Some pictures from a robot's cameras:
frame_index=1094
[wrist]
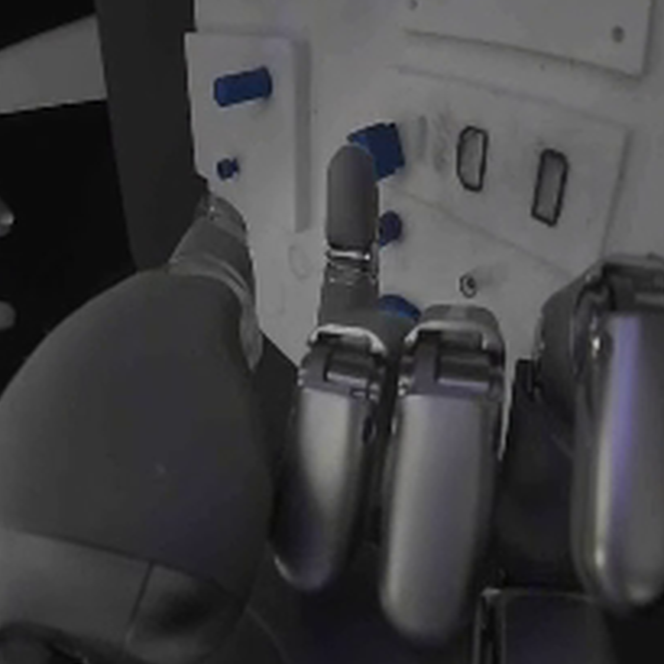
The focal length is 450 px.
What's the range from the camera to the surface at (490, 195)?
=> 18.6 centimetres
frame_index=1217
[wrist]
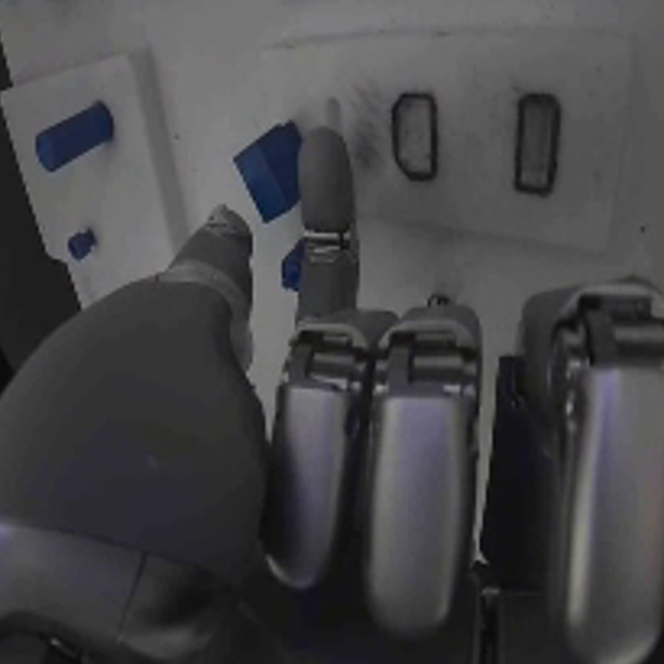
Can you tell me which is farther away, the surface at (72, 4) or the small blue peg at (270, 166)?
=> the surface at (72, 4)
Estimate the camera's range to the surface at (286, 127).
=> 14.6 centimetres
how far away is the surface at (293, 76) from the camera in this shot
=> 14.0 centimetres
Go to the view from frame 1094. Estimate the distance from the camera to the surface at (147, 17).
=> 41.1 centimetres
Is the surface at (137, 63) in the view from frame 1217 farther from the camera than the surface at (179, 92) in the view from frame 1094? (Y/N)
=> N
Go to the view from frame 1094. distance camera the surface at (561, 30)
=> 13.7 centimetres
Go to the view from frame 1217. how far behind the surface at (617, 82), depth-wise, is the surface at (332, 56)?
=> 3.2 centimetres
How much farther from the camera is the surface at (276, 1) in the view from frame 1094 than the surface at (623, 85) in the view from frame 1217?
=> 15.4 centimetres
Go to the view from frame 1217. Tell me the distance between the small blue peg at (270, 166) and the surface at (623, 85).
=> 10.7 centimetres
